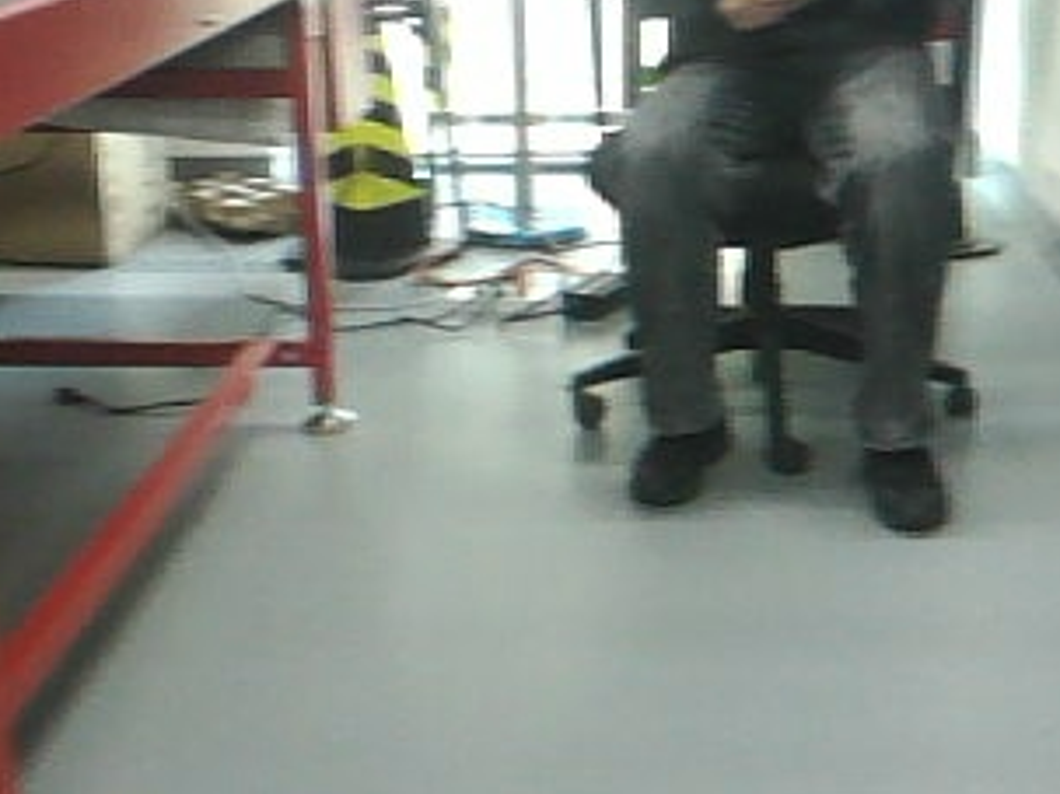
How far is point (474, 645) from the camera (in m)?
2.064
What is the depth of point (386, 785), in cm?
182.5
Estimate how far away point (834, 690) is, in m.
1.991
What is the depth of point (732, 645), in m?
2.139
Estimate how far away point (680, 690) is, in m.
1.974
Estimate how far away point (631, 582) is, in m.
2.247
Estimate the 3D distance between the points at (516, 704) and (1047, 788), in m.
0.587
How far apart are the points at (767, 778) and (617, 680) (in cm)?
27.6
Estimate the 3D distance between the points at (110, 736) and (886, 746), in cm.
85.8
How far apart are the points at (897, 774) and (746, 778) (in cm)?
15.8
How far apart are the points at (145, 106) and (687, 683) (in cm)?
135.0
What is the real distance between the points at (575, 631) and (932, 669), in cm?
44.1
